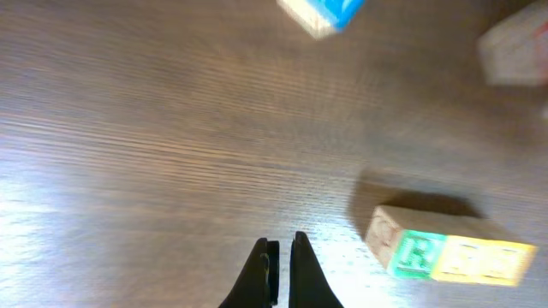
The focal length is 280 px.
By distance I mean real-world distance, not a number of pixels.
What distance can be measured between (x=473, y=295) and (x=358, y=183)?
14.7 cm

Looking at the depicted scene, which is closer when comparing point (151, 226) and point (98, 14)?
point (98, 14)

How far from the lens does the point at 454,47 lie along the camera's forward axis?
15.6 cm

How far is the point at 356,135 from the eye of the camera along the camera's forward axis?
0.162m

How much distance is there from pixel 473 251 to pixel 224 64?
0.174m

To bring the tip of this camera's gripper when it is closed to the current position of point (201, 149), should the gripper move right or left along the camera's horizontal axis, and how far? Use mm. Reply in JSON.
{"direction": "left", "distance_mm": 38}

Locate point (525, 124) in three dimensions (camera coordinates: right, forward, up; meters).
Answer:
(0.162, 0.178, 0.020)

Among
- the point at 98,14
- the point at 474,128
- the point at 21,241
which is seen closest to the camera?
the point at 98,14

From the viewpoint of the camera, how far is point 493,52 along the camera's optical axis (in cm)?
15.9

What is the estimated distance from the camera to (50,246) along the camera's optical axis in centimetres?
15.3

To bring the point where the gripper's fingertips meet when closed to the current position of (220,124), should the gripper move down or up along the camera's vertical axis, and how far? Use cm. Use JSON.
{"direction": "up", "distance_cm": 5.0}

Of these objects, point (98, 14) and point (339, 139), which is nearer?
point (98, 14)

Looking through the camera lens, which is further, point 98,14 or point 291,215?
point 291,215

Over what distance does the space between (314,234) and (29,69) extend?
17.3 cm

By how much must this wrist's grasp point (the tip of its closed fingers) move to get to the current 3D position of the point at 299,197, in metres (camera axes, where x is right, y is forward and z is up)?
(0.016, 0.073, 0.008)

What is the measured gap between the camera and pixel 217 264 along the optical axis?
0.173 m

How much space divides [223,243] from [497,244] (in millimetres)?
162

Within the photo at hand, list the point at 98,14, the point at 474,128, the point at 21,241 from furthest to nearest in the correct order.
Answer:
the point at 474,128 → the point at 21,241 → the point at 98,14

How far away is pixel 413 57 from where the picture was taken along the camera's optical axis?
6.05 inches

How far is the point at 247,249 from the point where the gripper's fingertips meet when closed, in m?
0.083

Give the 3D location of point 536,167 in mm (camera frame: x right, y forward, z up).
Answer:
(180, 189, -9)

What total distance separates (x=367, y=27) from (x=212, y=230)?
143 millimetres

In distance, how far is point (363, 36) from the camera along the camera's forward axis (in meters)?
0.146

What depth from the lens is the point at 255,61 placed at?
0.142 m

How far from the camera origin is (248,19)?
0.444 ft

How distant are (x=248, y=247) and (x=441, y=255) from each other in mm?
112

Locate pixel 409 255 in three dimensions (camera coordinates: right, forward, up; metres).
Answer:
(0.076, 0.155, -0.057)
